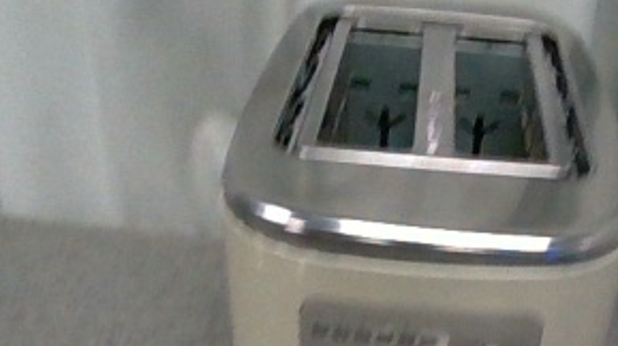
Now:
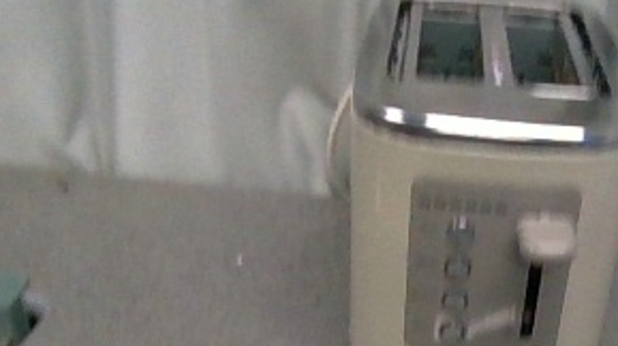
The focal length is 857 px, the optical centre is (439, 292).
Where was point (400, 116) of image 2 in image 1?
[282, 215]
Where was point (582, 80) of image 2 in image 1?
[551, 145]
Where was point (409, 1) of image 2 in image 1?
[334, 17]
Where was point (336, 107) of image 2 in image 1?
hidden
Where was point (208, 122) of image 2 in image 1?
[104, 154]
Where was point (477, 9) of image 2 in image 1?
[422, 29]
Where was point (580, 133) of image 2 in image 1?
[541, 243]
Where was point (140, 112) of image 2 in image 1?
[20, 139]
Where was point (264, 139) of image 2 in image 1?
[173, 175]
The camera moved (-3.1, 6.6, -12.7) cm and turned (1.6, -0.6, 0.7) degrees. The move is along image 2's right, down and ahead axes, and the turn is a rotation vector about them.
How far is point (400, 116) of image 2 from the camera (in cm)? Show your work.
Same point in image 1: (282, 215)
Lens distortion: small
With the camera's turn undone = (282, 215) rotated by (-1.6, 0.6, -0.7) degrees = (291, 241)
Shift in y = 241 − 116 = 125 px
Pixels from centre = 241 − 292 = -51 px
Depth = (focal length × move down − pixels from centre × move ahead) ÷ shift = (857 × 6.6 − (-51) × (-12.7)) ÷ 125 = (5656.2 − 647.7) ÷ 125 = 5008.5 ÷ 125 = 40.1 cm
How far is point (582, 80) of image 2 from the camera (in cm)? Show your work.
Same point in image 1: (551, 145)
Lens distortion: small
With the camera's turn undone = (551, 145) rotated by (-1.6, 0.6, -0.7) degrees = (558, 168)
Shift in y = 168 − 80 = 88 px
Pixels from centre = 168 − 292 = -124 px
Depth = (focal length × move down − pixels from centre × move ahead) ÷ shift = (857 × 6.6 − (-124) × (-12.7)) ÷ 88 = (5656.2 − 1574.8) ÷ 88 = 4081.4 ÷ 88 = 46.4 cm
